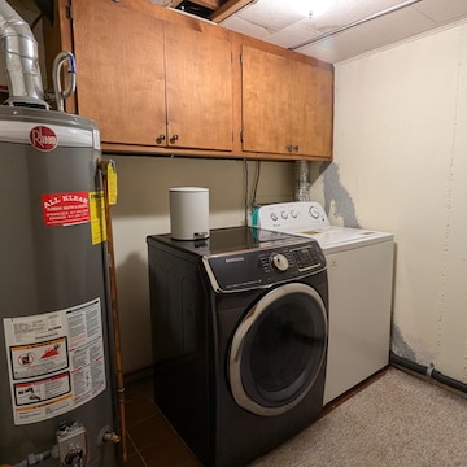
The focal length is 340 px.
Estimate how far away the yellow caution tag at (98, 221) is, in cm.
114.3
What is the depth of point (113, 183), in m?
1.19
